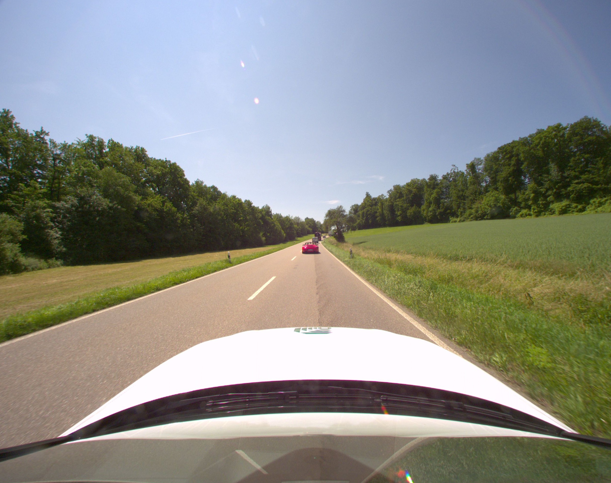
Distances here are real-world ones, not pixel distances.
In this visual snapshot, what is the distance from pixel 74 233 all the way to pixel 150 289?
140 feet

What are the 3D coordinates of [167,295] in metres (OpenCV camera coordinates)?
(-4.27, 1.64, 7.23)

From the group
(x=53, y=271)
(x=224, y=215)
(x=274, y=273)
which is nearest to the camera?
(x=274, y=273)

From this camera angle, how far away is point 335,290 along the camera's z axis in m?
7.00

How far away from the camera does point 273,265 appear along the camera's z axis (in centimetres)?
1440

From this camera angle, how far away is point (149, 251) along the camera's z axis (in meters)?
52.4

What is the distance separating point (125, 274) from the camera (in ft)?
60.0

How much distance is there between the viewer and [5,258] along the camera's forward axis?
78.3 feet

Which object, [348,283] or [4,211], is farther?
[4,211]

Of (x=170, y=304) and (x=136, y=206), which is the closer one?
(x=170, y=304)

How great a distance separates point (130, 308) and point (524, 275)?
11737 mm

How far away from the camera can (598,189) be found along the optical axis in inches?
2797

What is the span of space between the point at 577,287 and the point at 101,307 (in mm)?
11587

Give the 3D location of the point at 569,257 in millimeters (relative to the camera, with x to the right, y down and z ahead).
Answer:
(12752, 773, 10878)

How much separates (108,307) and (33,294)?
9.74 m

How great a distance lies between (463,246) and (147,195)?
6030cm

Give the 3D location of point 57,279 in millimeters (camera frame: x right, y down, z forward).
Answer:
(-18855, 2843, 17909)

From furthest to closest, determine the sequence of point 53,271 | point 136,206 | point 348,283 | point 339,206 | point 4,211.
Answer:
point 339,206 → point 136,206 → point 4,211 → point 53,271 → point 348,283

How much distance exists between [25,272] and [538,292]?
40740mm

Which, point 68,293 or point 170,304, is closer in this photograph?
point 170,304

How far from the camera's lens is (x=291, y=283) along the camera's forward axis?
832cm

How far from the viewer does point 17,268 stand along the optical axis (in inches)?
968

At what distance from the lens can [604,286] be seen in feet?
15.1
